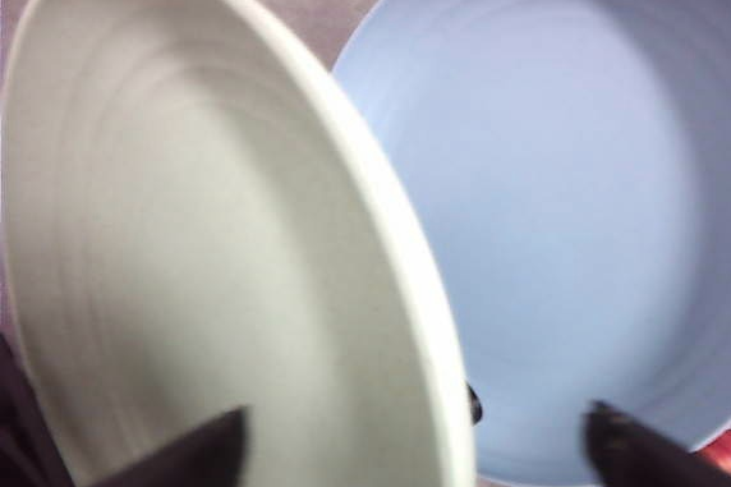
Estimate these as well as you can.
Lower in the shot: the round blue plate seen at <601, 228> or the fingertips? the fingertips
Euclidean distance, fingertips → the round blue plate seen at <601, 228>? 11.8 centimetres
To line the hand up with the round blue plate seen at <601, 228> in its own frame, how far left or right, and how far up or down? 6.7 centimetres right / 2.4 centimetres up
